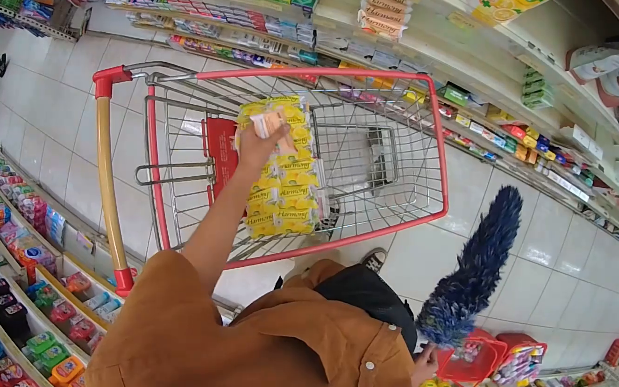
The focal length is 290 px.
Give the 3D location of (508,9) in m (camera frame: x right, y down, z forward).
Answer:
(0.280, -0.246, 0.263)

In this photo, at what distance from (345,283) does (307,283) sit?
0.10 metres

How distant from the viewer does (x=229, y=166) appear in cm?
65.6

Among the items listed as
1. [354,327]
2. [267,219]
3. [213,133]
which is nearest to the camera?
[354,327]

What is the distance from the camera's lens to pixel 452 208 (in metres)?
1.27

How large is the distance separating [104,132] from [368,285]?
513 millimetres

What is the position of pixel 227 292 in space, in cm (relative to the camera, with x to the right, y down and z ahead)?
(-39.3, 48.6, 129.9)

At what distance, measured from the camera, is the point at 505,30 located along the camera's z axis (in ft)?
1.03

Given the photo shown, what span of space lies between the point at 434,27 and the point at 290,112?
395 millimetres

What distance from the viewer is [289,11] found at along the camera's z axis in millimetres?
521

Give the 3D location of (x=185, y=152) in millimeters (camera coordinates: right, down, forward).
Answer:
(-555, -176, 1194)

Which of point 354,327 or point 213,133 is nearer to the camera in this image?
point 354,327

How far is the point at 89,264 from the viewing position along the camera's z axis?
116.8cm

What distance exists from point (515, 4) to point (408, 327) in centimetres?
51.1

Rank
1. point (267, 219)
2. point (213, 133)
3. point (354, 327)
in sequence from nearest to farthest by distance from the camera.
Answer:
point (354, 327) < point (213, 133) < point (267, 219)

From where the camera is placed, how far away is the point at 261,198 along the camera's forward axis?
69.2cm

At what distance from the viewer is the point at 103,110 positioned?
0.40 m

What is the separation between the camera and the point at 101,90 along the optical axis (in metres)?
0.39

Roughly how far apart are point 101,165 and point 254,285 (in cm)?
112.0

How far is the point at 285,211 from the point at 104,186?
0.41 metres

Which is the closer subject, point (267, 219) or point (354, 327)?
point (354, 327)

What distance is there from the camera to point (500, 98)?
0.51 m
